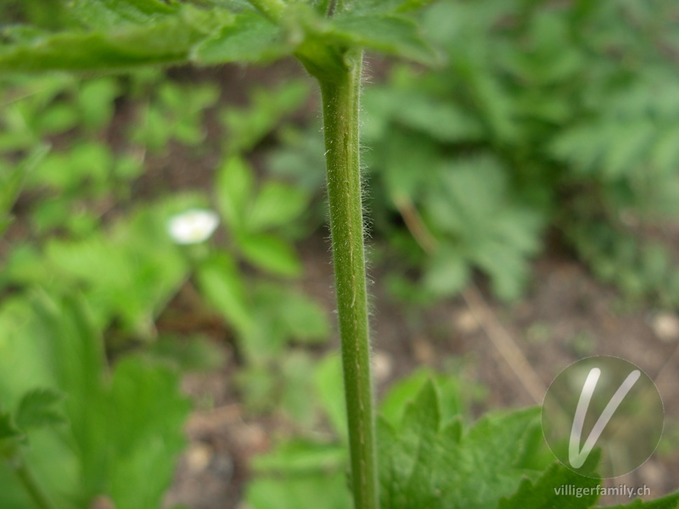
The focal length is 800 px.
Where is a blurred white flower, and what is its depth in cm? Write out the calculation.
Position in the image: (193, 226)
Edge pixels: (168, 232), (218, 220)
Span in the image = sqrt((218 - 168)^2 + (232 - 220)^2) = 51 px
Real span: about 1.5 cm
Depth = focal length * real span / span in the image = 800 * 1.5 / 51 = 23.5 cm
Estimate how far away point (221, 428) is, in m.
0.21
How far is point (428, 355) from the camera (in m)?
0.23
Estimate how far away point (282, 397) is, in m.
0.21
